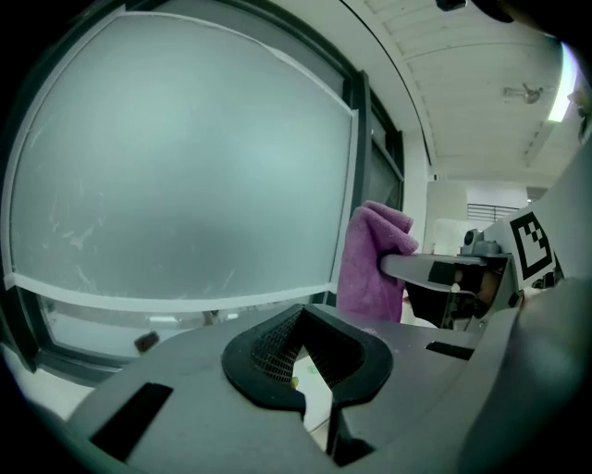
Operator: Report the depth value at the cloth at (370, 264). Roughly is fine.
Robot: Approximately 0.13 m.
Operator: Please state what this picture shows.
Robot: The picture shows a wide-angle view from a gripper facing a large framed glass panel, with a purple cloth held by another gripper-like device on the right.
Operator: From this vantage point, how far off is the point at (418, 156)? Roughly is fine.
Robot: Approximately 1.19 m.
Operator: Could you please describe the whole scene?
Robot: A fisheye camera looks over a grey gripper with black mesh-lined fingers towards a large, pale glass panel in a dark frame. To the right, a purple cloth hangs from a second grey device that bears a black-and-white square marker. A white ceiling with a bright light is visible at the upper right.
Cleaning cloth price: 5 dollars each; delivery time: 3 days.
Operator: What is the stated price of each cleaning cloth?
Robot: The stated price is 5 dollars each.
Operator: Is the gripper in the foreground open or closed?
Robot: It appears slightly open.
